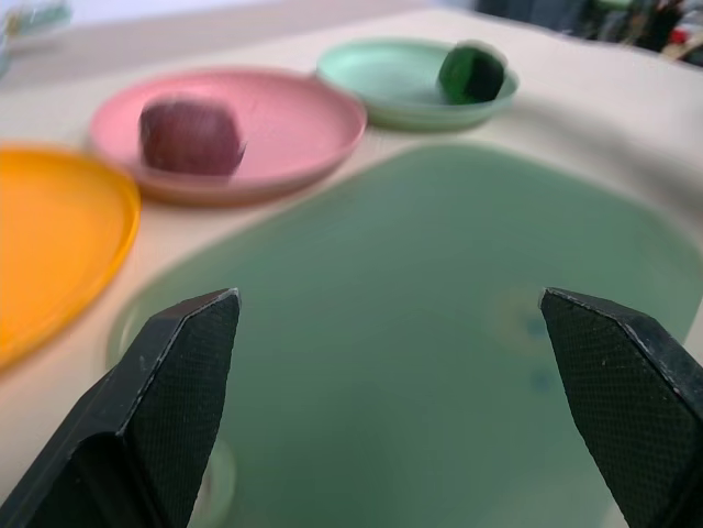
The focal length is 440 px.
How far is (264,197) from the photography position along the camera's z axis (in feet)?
0.886

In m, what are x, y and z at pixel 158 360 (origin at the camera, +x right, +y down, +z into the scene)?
(-0.029, 0.014, 0.065)

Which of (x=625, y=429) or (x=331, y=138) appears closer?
(x=625, y=429)

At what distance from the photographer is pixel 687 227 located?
0.914 ft

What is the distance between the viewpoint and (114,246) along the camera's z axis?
0.229 metres

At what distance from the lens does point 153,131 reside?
0.829 ft

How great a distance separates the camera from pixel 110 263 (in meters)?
0.213

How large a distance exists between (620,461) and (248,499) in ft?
0.369

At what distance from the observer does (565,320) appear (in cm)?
9.1

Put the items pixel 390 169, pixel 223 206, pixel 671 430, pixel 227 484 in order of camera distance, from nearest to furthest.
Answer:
pixel 671 430 → pixel 227 484 → pixel 223 206 → pixel 390 169

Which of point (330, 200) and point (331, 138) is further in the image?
point (331, 138)

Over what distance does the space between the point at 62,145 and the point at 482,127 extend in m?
0.340

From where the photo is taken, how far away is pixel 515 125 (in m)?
0.393

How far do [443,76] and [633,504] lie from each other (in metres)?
0.404

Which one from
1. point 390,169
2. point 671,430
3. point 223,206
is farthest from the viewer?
point 390,169

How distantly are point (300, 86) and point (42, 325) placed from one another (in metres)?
0.286

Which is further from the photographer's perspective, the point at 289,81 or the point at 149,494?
the point at 289,81

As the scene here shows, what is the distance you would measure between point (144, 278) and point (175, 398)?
0.169 meters

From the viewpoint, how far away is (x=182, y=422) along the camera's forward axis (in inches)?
2.74

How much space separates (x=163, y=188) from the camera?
0.257m

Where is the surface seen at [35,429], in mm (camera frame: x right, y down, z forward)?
(-116, 60, 157)

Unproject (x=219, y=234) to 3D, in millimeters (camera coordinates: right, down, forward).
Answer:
(-76, -18, 250)
